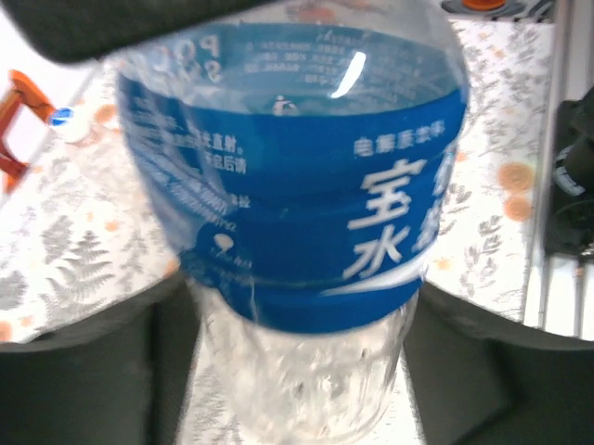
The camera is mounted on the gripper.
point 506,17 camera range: 541 mm
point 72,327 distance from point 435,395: 97 mm
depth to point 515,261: 374 mm
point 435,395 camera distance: 102 mm
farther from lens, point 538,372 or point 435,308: point 435,308
